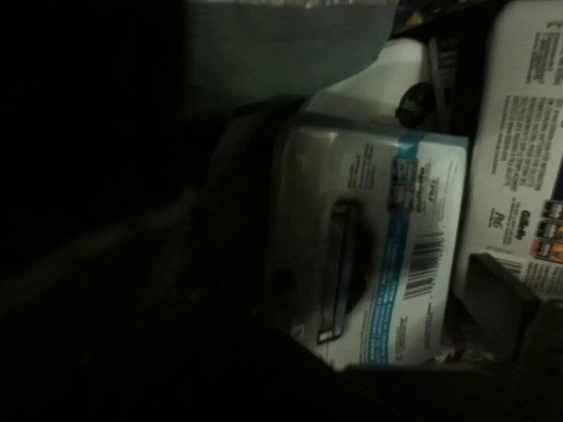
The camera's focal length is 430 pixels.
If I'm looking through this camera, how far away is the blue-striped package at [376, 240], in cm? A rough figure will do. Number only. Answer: 16
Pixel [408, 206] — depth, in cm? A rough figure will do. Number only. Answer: 17
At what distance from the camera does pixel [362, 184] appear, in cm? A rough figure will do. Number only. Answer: 15
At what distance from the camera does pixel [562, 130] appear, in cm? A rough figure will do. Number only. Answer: 16
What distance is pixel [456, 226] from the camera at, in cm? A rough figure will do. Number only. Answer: 19
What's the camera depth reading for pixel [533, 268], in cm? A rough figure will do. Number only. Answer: 19
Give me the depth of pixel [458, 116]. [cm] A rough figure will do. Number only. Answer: 20
